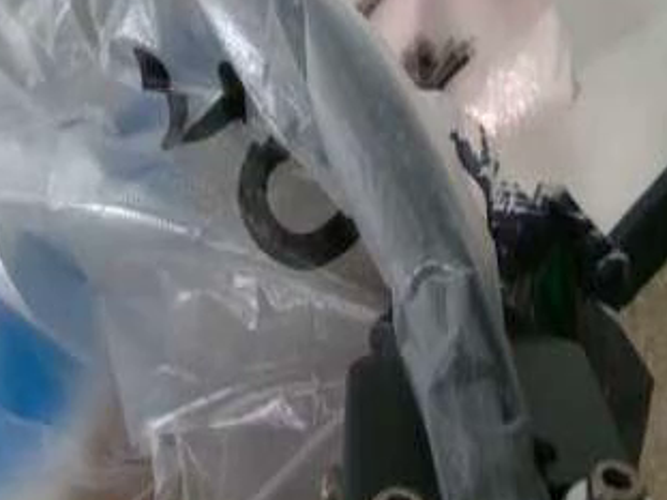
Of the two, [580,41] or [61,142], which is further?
[580,41]

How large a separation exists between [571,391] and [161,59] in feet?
0.28

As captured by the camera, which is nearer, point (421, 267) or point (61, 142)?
point (421, 267)

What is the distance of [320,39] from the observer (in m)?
0.11

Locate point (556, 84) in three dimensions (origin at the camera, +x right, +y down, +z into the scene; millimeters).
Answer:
(105, -58, 325)

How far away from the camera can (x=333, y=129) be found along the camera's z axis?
10.8 centimetres

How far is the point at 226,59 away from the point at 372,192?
38 mm

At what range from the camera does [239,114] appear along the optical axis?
0.13 metres

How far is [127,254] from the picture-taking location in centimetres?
14.3

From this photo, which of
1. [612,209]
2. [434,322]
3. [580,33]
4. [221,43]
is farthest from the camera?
[612,209]

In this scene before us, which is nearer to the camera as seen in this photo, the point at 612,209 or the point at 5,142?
the point at 5,142

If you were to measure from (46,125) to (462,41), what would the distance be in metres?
0.25

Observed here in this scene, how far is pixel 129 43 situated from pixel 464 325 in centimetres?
7.5

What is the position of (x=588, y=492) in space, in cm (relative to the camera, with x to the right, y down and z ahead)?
(3.3, 2.3, 8.6)

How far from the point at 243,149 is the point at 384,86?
0.119ft

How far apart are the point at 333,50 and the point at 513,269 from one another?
0.05m

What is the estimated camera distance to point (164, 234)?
0.14 m

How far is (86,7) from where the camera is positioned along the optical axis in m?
0.13

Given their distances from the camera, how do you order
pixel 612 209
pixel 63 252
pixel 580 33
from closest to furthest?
pixel 63 252
pixel 580 33
pixel 612 209

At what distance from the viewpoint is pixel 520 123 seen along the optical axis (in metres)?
0.36

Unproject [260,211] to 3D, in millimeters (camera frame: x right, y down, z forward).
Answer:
(-14, -5, 136)

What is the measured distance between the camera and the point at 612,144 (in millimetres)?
445

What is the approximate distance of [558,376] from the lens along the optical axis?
10.9 cm
